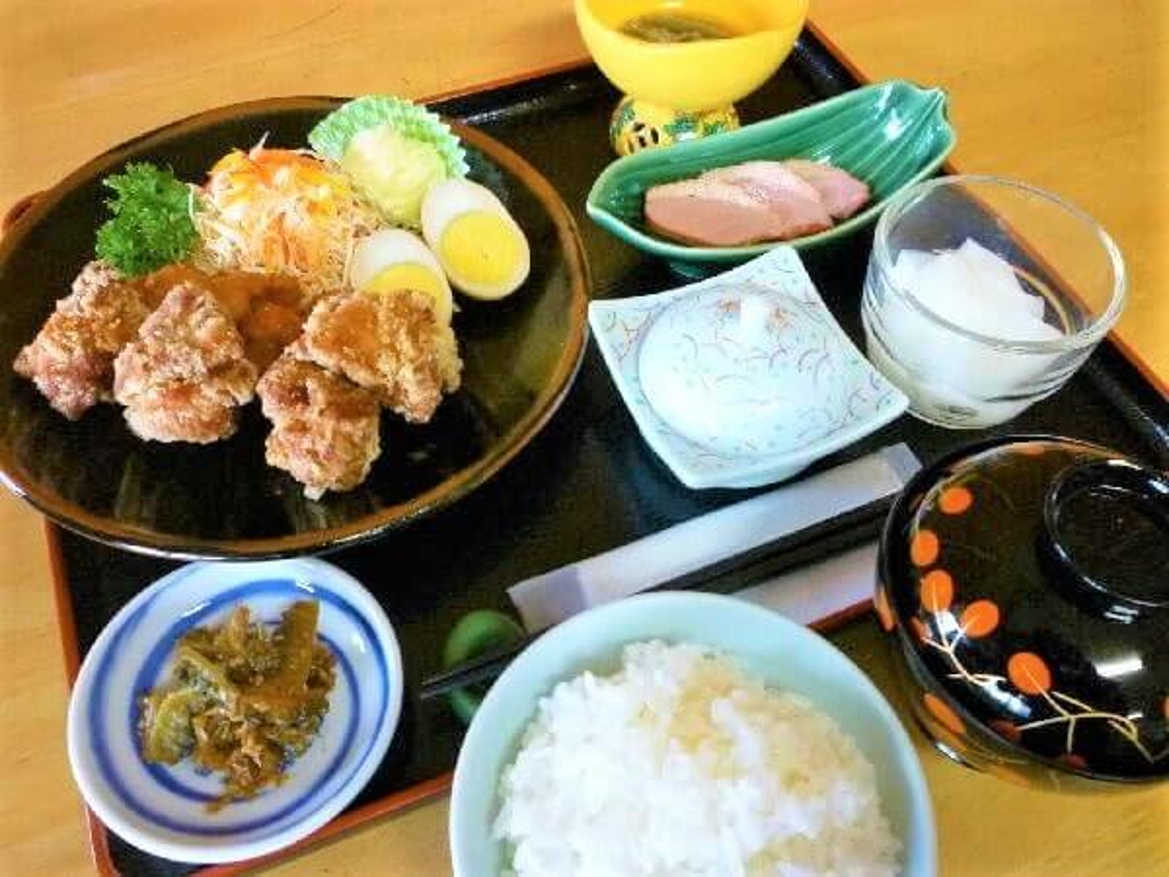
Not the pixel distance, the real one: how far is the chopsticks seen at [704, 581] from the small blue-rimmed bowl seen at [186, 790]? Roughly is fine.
About 173 millimetres.
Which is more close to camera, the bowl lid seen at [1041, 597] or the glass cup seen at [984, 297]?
The bowl lid.
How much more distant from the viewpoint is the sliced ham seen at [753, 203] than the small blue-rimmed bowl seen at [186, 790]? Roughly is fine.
About 136 millimetres.
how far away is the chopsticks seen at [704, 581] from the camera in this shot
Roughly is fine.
About 512 millimetres.
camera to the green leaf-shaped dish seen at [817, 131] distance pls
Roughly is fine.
About 652 millimetres.
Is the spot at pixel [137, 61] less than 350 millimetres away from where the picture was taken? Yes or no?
No.
